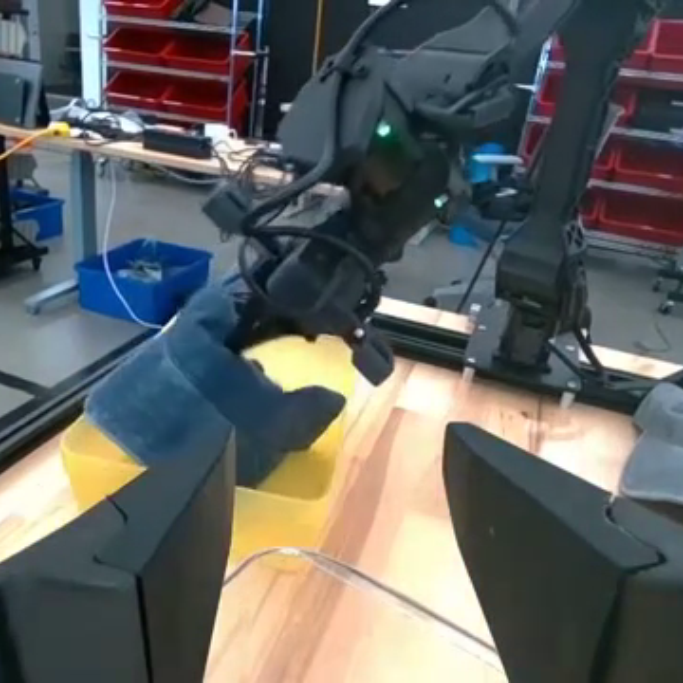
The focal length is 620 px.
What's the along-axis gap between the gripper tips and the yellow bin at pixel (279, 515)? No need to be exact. ~9 in
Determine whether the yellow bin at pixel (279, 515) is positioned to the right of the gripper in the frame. No
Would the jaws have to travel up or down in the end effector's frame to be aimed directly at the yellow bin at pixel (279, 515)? Down
